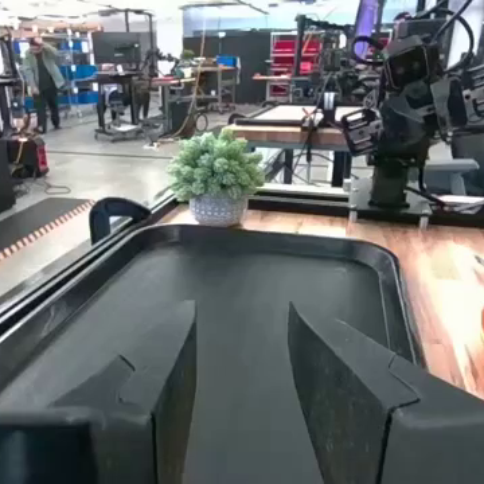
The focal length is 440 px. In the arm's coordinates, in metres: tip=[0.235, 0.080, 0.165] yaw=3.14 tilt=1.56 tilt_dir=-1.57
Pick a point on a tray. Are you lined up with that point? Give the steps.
Tray: pixel (219, 296)
Where the gripper would land if lowered straight down: below the picture
Offset right in the picture ~ -0.005 m
Offset up in the picture ~ 0.352 m
Picture right, in the arm's axes = (cos(yaw), sin(yaw)) = (cos(3.14), sin(3.14)) = (-1.000, 0.002)
Picture up, in the arm's axes = (-sin(yaw), cos(yaw)) = (-0.002, -1.000)
Move = offset right * picture right + offset up * picture up = -0.005 * (-1.000, 0.002) + 0.352 * (-0.002, -1.000) = (0.004, -0.352) m
New position = tip + move = (0.235, 0.080) + (0.004, -0.352) = (0.239, -0.272) m
Length of the move = sqrt(0.004**2 + (-0.352)**2) = 0.352 m
Lined up (within 0.02 m)? 0.352 >= 0.02, so no
